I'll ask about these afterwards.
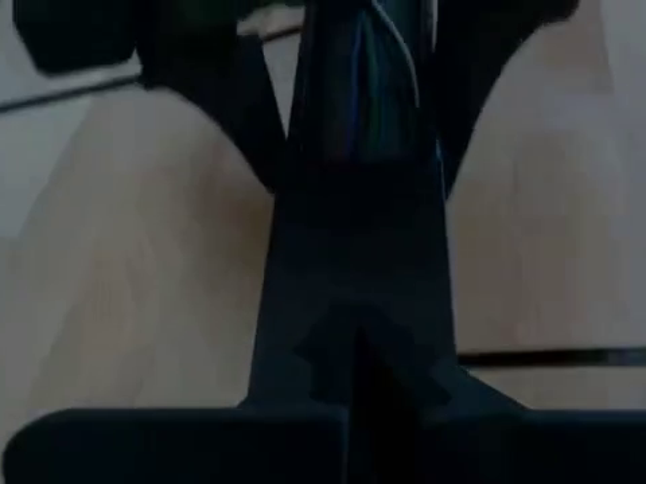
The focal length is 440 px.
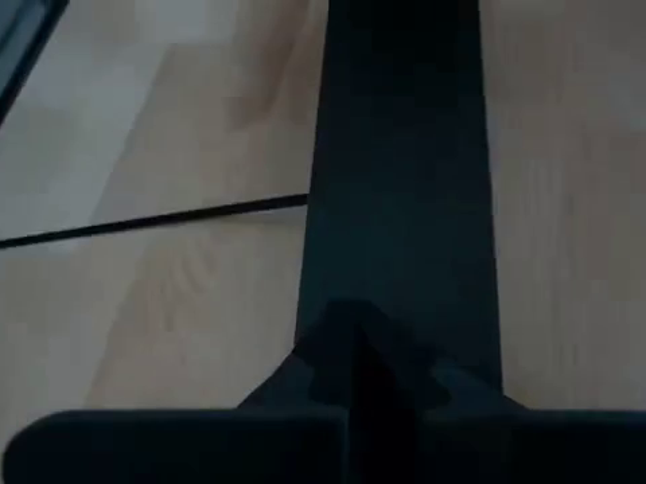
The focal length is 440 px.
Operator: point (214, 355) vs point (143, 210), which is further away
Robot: Point (143, 210)
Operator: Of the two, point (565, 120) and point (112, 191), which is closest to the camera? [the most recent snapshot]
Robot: Point (565, 120)
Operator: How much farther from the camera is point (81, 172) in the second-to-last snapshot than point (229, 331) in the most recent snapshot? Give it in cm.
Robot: 4.1 cm
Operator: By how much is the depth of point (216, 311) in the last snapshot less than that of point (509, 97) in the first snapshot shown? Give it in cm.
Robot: 3.6 cm
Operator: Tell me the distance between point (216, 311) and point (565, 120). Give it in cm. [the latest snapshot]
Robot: Roughly 13.8 cm
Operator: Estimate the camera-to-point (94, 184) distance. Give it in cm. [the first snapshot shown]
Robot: Roughly 19.5 cm
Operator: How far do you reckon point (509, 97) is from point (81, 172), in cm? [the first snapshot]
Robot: Roughly 19.9 cm
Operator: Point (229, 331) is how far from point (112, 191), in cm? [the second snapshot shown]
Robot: Roughly 9.1 cm
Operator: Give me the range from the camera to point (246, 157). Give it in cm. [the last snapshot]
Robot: Roughly 17.8 cm
